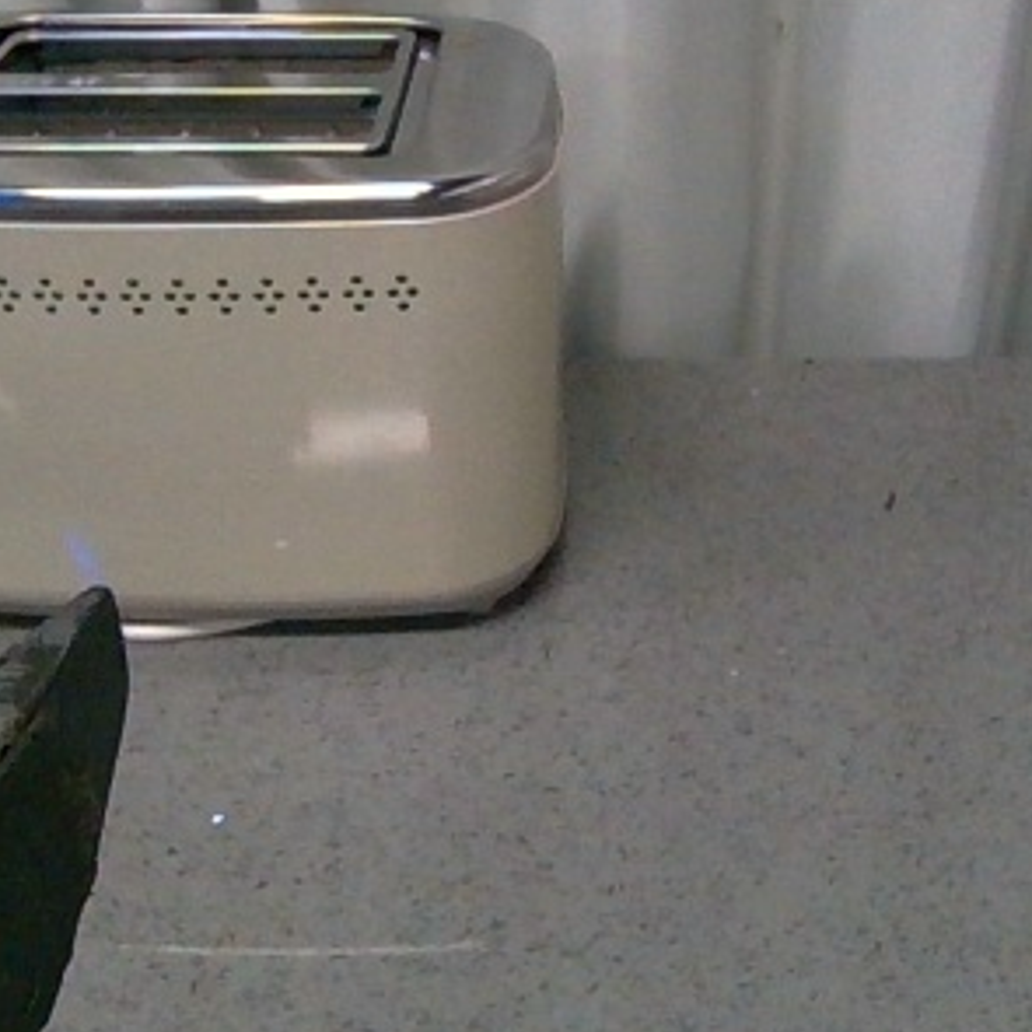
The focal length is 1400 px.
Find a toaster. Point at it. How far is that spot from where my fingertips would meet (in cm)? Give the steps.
Where the fingertips would meet: pixel (663, 627), depth: about 10.0 cm
Toaster: pixel (183, 299), depth: about 41.9 cm
Ahead = object depth - fingertip depth = 41.9 - 10.0 = 31.9 cm
Right of the fingertips: about -11.9 cm
Down from the fingertips: about -2.7 cm
Straight-line distance = sqrt(ahead^2 + right^2 + down^2) = sqrt(31.9^2 + (-11.9)^2 + (-2.7)^2) = 34.2 cm
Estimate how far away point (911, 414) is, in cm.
62.6
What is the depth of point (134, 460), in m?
0.452
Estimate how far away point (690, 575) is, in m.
0.530
